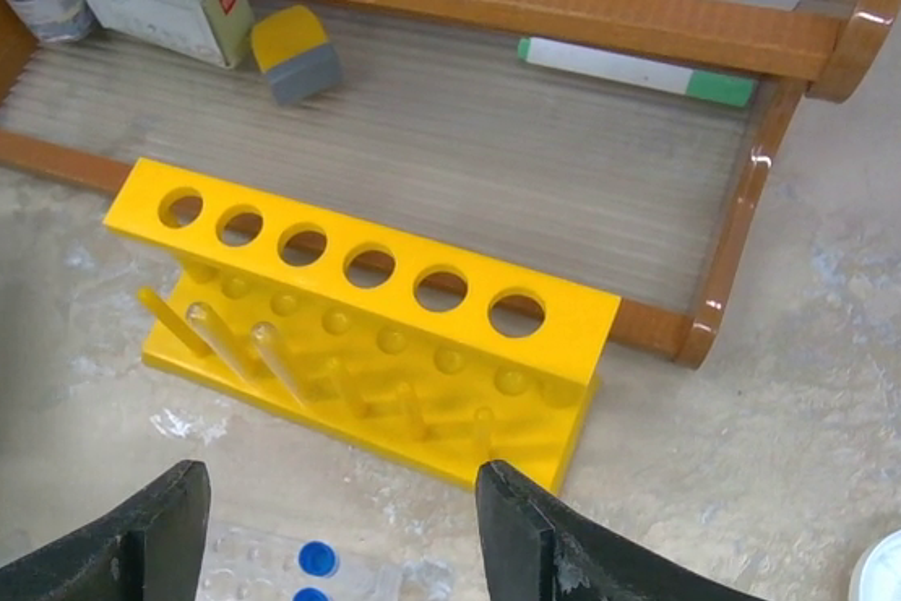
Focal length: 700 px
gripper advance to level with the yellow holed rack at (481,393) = 14 centimetres
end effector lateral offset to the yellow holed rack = 7 centimetres to the right
